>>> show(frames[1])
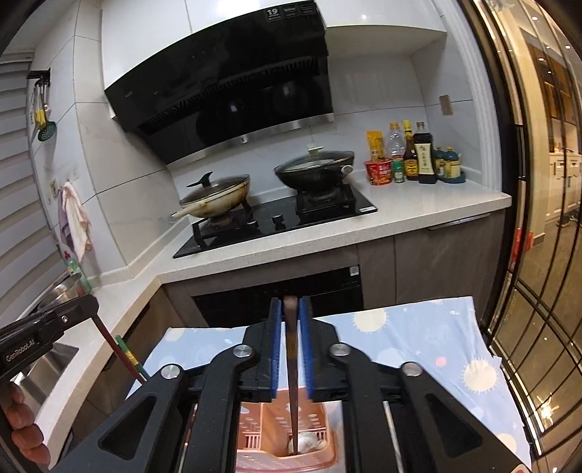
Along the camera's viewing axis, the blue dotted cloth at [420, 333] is thirty-four centimetres out.
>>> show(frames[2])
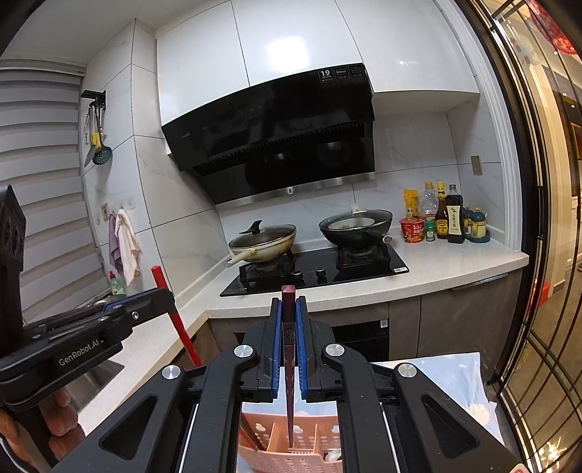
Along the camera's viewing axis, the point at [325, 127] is eighty-five centimetres out.
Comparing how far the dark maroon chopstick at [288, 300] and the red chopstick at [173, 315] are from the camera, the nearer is the dark maroon chopstick.
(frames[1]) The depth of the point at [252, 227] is eighty-two centimetres.
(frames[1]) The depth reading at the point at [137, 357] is fifty-two centimetres.
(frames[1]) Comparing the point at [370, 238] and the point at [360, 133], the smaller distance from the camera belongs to the point at [370, 238].
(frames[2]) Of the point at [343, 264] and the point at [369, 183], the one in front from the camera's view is the point at [343, 264].
